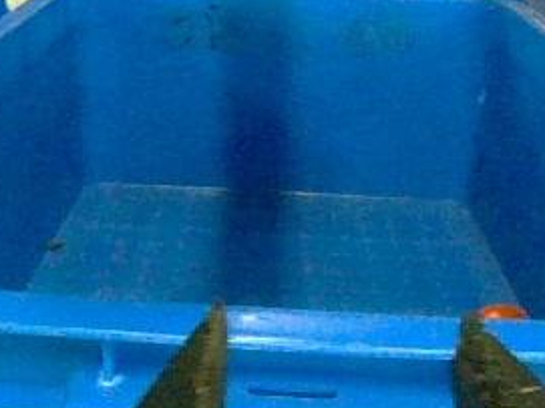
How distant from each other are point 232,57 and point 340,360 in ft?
1.34

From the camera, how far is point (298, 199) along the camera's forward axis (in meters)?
0.60

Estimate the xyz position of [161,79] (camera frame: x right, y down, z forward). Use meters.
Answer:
(-0.078, -0.089, 0.568)

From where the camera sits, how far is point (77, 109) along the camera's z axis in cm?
56.5

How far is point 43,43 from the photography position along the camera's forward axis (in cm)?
47.7

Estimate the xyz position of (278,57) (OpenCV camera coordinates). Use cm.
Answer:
(0.4, -10.4, 56.7)

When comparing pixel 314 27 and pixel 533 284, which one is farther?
pixel 314 27

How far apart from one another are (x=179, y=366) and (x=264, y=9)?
489 millimetres

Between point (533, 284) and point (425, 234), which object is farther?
point (425, 234)

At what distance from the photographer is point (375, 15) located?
55.4 centimetres

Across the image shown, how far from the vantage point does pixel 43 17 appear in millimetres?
476

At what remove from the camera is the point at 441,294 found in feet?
1.65

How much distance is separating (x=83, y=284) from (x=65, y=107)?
0.410 feet

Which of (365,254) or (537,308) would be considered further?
(365,254)

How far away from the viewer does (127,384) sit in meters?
0.18

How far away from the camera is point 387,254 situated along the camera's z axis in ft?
1.78

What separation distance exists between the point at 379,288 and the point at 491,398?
423 millimetres
